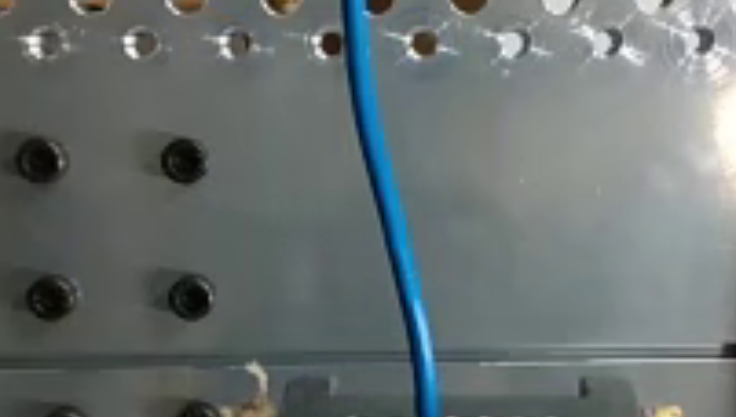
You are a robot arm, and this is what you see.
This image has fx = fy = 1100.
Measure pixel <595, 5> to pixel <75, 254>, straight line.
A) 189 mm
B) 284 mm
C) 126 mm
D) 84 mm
C
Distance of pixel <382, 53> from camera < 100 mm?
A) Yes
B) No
B
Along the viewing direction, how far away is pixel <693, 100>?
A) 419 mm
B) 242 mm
B
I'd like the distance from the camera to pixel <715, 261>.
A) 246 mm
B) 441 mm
A
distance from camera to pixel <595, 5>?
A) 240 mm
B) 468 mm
A
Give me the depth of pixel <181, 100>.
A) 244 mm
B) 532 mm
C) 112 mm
A
